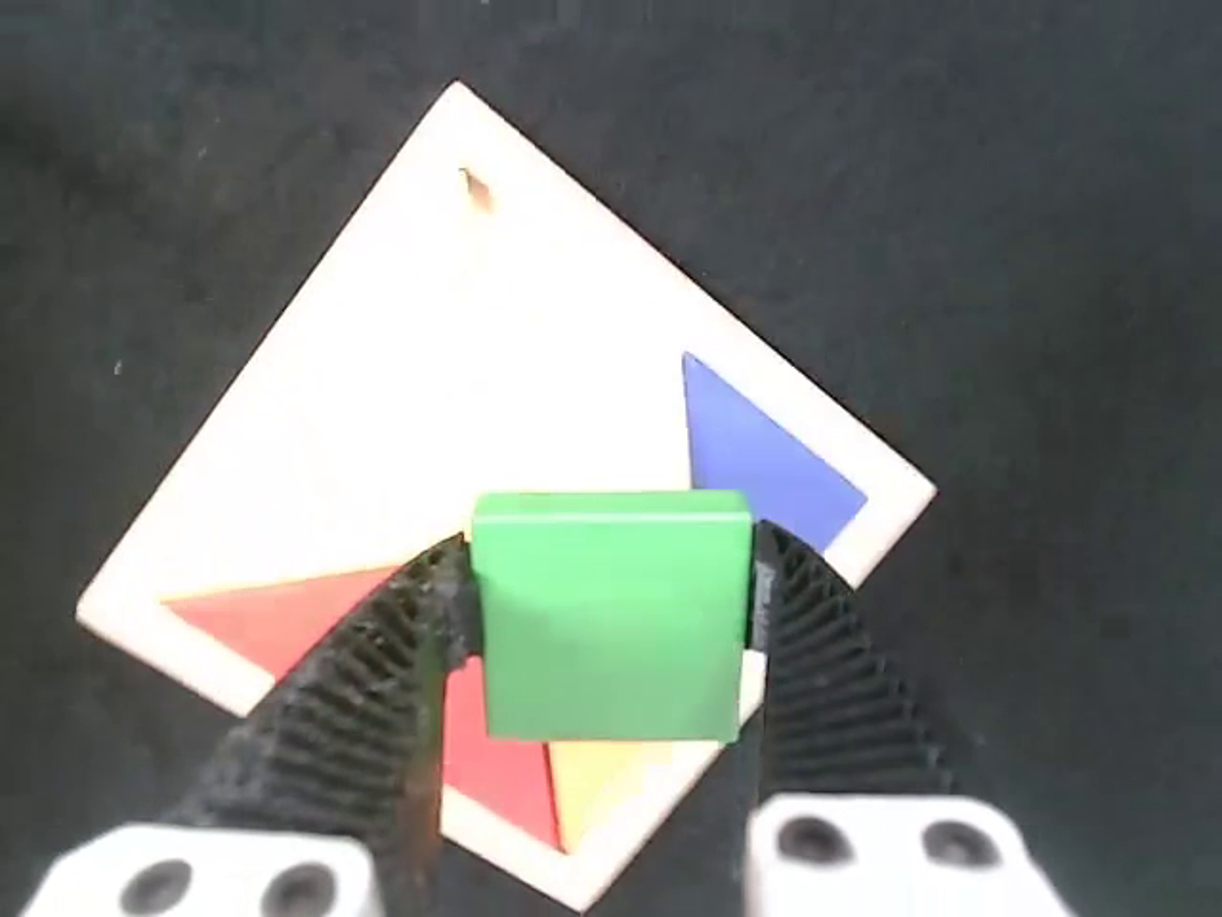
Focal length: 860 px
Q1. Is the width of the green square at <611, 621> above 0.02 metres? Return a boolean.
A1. true

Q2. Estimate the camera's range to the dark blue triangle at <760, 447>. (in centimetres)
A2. Its depth is about 17.4 centimetres.

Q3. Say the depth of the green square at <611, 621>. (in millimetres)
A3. 128 millimetres from the camera.

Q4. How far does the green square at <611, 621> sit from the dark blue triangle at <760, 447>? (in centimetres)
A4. That's roughly 6.1 centimetres.

